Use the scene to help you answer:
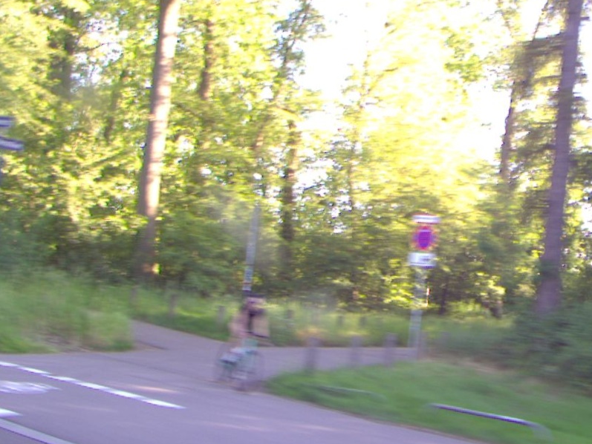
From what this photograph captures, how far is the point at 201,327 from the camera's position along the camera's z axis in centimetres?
1989

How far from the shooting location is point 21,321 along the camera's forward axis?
15.1m

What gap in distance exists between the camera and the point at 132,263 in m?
26.2

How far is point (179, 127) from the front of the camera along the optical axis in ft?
117

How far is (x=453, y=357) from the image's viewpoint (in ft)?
59.5

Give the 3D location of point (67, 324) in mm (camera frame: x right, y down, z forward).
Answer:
(-4621, 2066, 15838)

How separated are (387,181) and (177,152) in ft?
33.7

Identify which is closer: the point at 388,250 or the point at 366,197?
the point at 388,250

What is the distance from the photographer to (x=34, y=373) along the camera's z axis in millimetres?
11540

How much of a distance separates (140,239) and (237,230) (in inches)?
167

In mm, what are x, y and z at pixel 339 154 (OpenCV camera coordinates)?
(2055, -2886, 33295)

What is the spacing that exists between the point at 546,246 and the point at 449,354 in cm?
368

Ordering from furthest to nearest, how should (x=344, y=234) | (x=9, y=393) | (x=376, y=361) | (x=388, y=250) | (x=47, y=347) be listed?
(x=344, y=234) > (x=388, y=250) > (x=376, y=361) > (x=47, y=347) > (x=9, y=393)

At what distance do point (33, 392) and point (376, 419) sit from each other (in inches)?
181

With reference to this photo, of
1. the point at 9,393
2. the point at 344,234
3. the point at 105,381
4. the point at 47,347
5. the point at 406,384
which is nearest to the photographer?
the point at 9,393

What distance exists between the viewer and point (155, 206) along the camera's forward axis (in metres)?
26.7

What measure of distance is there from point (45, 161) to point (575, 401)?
76.3ft

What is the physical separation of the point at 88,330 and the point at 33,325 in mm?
1037

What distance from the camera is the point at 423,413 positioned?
10.5 meters

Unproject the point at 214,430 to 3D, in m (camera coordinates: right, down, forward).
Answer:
(-0.92, 2.29, 8.39)

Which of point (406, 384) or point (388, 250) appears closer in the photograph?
point (406, 384)

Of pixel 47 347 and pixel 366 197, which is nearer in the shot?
pixel 47 347

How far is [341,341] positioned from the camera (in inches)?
853
